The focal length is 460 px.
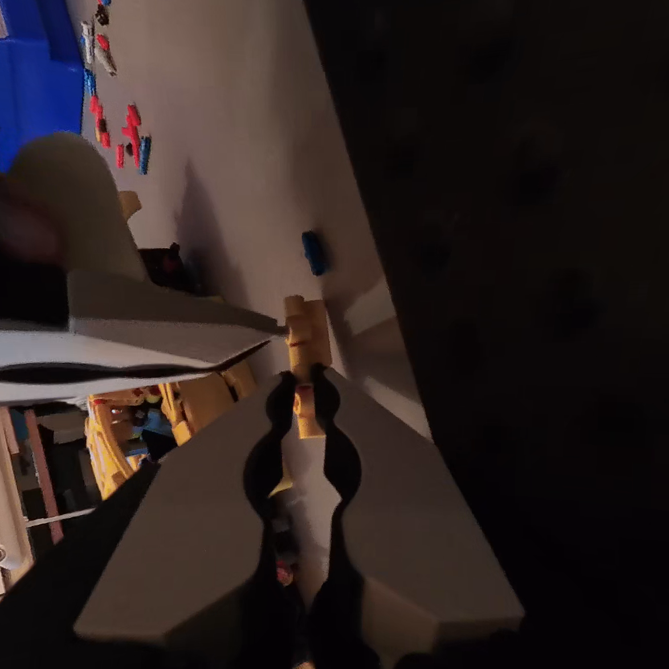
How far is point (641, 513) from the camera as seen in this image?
0.066 metres

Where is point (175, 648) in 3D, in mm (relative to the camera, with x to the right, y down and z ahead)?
(-22, 43, 54)

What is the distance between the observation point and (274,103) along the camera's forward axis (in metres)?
0.180

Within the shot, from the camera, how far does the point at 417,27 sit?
0.319ft

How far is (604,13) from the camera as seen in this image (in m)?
0.068

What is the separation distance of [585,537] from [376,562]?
0.035 m

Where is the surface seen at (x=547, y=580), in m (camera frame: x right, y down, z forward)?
(0.033, 0.039, 0.067)

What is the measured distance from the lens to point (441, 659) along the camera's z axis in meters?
0.055

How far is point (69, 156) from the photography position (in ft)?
0.404

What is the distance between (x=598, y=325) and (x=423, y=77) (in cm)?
5.7

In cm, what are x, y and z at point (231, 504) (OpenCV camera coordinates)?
(-1.9, 3.2, 7.9)

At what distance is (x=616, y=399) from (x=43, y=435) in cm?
207.4

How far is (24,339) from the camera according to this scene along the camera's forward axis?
9.8cm

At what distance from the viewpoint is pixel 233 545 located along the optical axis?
70 mm

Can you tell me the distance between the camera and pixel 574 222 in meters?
0.073
